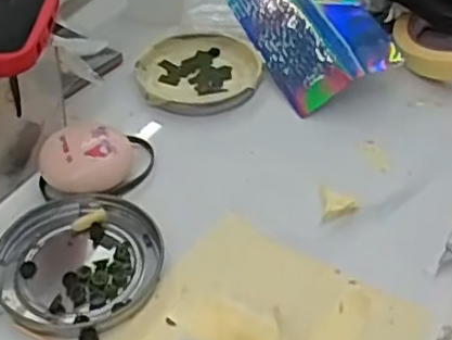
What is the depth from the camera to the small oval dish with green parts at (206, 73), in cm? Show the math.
Opposite edges: (134, 73), (262, 73)
Physical size across the line of sight: about 8.4 cm
Apparent size = 262 - 134 = 128 px
Focal length: about 720 px
Distance = focal length * physical size / apparent size = 720 * 8.4 / 128 = 47.2 cm
